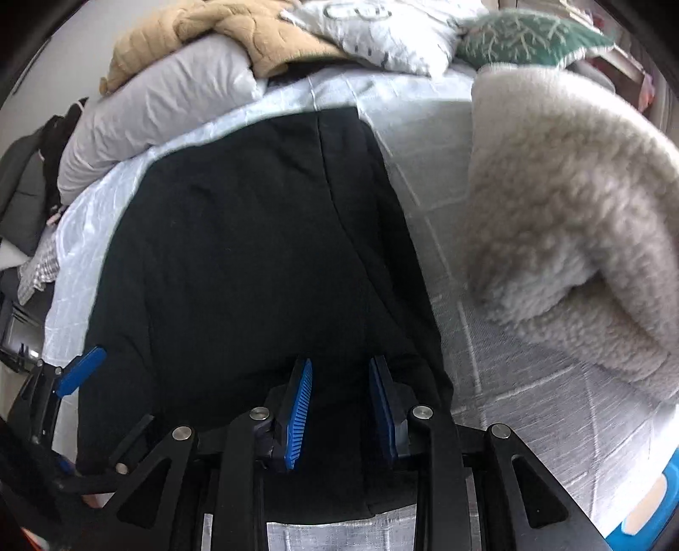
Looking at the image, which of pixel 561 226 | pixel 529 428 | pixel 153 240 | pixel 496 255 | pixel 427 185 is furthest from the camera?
pixel 427 185

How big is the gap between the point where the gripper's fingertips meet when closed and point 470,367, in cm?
7.1

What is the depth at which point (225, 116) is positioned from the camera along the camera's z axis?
395mm

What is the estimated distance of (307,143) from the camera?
14.4cm

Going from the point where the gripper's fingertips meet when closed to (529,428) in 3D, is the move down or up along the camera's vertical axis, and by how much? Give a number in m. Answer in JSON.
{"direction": "down", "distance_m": 0.038}

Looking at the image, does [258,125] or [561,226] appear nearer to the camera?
[561,226]

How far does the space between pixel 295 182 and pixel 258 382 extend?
0.10 meters

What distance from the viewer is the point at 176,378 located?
10.9 centimetres

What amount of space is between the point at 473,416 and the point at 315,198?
0.472ft

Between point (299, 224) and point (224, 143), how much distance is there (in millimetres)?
122

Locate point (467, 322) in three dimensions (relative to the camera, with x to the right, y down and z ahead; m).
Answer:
(0.074, 0.016, 0.142)

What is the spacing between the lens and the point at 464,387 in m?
0.13

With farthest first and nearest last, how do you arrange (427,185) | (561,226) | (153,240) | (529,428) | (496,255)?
(427,185)
(153,240)
(529,428)
(496,255)
(561,226)

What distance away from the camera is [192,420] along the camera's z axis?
0.328 feet

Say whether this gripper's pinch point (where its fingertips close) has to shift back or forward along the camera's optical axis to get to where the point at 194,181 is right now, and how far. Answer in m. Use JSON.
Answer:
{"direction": "forward", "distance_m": 0.028}

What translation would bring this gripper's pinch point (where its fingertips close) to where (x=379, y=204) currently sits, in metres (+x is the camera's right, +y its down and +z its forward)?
(0.020, -0.088, 0.010)

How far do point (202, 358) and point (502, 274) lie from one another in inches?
5.22

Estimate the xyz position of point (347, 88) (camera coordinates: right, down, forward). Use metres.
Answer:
(0.011, -0.349, 0.338)

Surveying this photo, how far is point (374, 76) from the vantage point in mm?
343

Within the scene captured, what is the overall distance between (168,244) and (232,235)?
0.06 metres

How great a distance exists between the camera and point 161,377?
0.364ft

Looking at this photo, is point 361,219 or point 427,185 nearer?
point 361,219

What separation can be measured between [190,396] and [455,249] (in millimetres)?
177

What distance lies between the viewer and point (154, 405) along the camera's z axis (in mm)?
106

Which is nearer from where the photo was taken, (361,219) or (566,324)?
(566,324)

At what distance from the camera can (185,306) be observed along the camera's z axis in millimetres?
121

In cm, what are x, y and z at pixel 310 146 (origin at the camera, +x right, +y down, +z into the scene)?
(-1.9, -9.2, 14.2)
